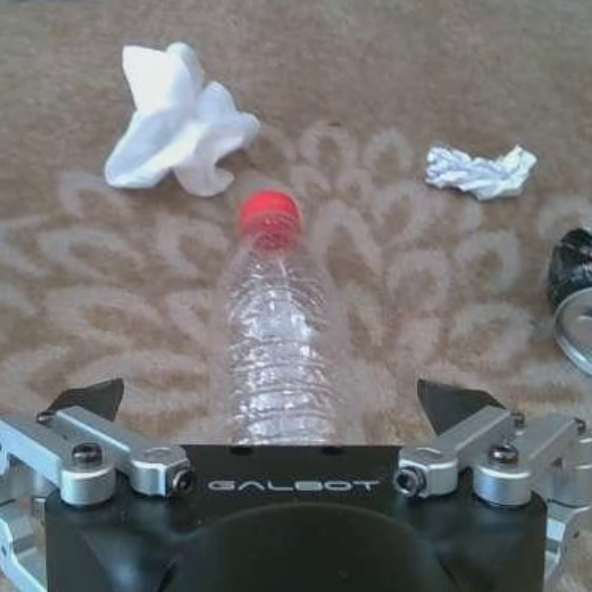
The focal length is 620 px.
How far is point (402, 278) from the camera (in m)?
0.36
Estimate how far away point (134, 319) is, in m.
0.32
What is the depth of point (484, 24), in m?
0.58
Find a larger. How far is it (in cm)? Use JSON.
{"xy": [173, 123], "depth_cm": 37.6}
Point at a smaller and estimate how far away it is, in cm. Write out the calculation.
Position in the image: (480, 170)
Edge pixels: (426, 174), (530, 172)
Span in the image = √((530 − 426)² + (174 − 172)²) = 104 px
Real span ≈ 6.6 cm
Distance = focal length × real span ÷ span in the image = 620 × 6.6 ÷ 104 = 39.3 cm
